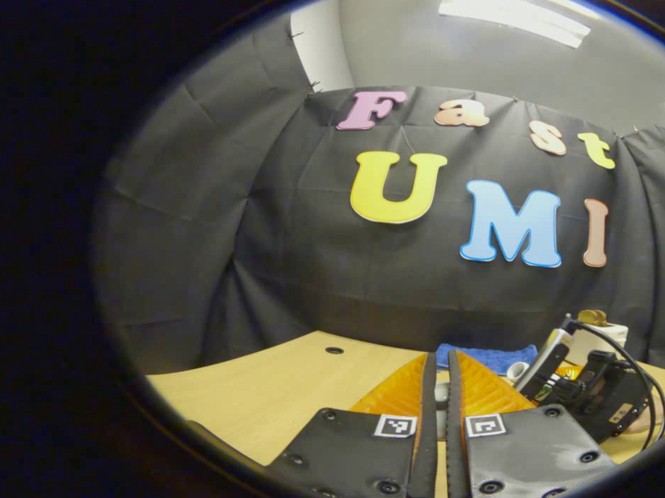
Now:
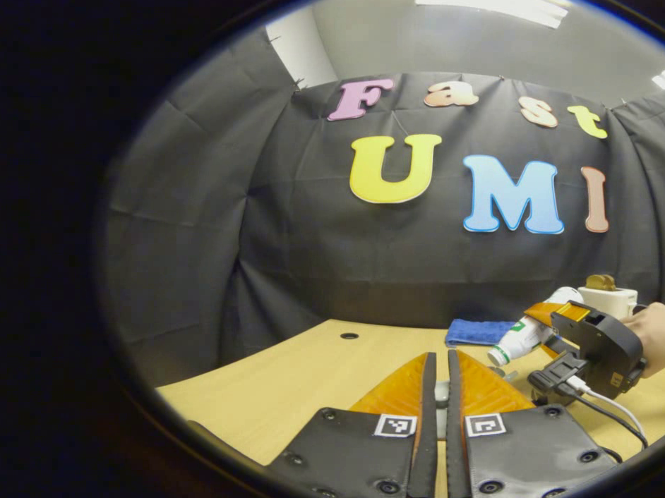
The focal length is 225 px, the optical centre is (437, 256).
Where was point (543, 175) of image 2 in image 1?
[546, 206]
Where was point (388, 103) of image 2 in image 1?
[398, 117]
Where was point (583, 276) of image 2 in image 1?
[575, 310]
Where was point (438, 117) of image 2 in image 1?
[446, 136]
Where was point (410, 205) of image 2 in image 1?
[408, 227]
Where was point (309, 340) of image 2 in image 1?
[296, 349]
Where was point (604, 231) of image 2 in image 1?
[601, 266]
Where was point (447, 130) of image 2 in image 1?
[454, 151]
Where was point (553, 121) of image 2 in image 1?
[562, 149]
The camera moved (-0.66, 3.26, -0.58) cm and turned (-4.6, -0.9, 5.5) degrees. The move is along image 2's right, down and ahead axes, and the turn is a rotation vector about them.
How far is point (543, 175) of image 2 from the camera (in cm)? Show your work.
Match in image 1: (546, 206)
Lens distortion: too large to triangulate
Depth ≈ 75.3 cm
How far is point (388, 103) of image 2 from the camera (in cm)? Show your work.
Match in image 1: (398, 117)
Lens distortion: too large to triangulate
Depth ≈ 81.1 cm
